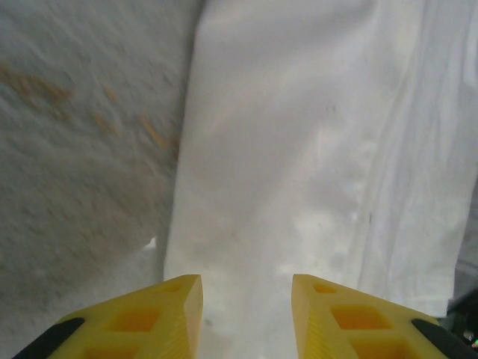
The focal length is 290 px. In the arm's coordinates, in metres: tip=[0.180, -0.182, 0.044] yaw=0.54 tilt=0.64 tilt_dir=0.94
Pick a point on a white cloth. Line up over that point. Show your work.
White cloth: at (327, 160)
Spot straight below the gripper: (199, 250)
Offset right in the picture: about 0.073 m
Offset up in the picture: about 0.031 m
Picture right, in the arm's axes = (cos(yaw), sin(yaw)) = (cos(0.54), sin(0.54)) = (0.858, 0.514)
Picture up, in the arm's axes = (-sin(yaw), cos(yaw)) = (-0.514, 0.858)
Move = offset right * picture right + offset up * picture up = 0.073 * (0.858, 0.514) + 0.031 * (-0.514, 0.858) = (0.047, 0.064) m
Target = tip + move = (0.180, -0.182) + (0.047, 0.064) = (0.227, -0.118) m
Distance to move = sqrt(0.047^2 + 0.064^2) = 0.079 m
Already lined up (within 0.02 m)? 0.079 >= 0.02, so no
